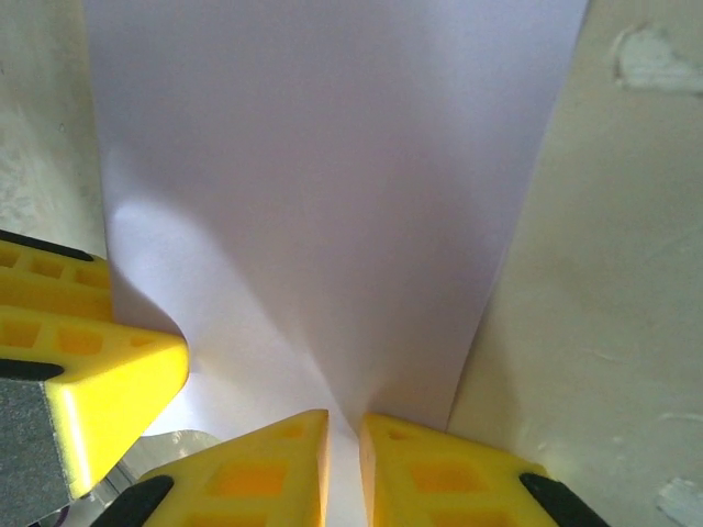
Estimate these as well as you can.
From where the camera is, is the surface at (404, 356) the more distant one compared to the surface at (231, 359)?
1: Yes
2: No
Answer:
2
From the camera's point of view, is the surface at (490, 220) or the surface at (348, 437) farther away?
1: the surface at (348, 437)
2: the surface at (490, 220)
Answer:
1
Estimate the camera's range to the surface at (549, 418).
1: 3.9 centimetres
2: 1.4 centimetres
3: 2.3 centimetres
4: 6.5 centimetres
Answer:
4
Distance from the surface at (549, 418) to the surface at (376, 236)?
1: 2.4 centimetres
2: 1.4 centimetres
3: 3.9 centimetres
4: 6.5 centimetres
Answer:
3
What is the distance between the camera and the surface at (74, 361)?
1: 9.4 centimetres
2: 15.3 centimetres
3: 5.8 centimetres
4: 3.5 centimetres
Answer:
1
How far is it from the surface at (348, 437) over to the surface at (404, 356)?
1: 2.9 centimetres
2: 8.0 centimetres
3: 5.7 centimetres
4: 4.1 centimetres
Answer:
1
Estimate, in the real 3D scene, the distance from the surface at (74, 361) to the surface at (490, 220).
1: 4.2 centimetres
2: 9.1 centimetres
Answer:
2
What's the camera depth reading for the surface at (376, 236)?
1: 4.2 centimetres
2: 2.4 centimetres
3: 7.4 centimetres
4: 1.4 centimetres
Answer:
3
